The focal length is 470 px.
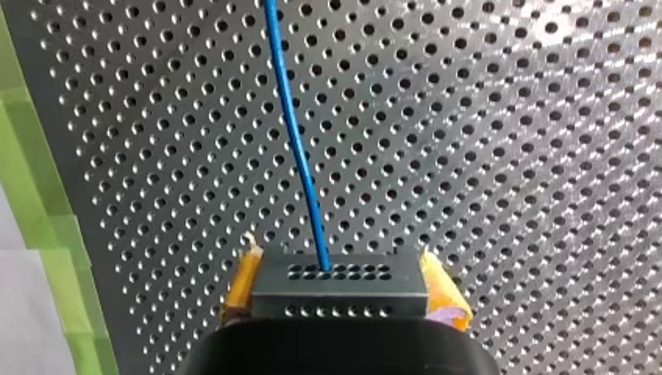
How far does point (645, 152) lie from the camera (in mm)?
337

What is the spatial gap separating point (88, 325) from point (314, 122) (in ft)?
0.879

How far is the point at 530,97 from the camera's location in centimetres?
33.0

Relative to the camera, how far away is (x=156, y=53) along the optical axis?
339 mm

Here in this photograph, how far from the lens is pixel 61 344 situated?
0.420 metres

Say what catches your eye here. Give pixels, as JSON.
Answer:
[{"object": "blue cable", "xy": [295, 141]}, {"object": "black connector", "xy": [339, 294]}]

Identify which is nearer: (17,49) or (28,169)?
(17,49)

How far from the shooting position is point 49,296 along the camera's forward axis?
1.327 feet

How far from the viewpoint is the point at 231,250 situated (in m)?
0.380

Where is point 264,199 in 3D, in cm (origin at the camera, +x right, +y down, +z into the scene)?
(-5.3, -0.1, 36.4)

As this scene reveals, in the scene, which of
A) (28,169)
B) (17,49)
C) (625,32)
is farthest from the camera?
(28,169)

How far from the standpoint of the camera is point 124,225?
0.379 metres

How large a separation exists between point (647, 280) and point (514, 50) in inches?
8.20

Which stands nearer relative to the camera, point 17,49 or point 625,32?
point 625,32

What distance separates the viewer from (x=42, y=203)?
0.378 m

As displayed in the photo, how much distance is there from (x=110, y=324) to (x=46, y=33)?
238 mm

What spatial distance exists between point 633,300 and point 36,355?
51.3 centimetres

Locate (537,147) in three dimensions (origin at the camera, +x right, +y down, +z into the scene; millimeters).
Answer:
(148, -38, 340)
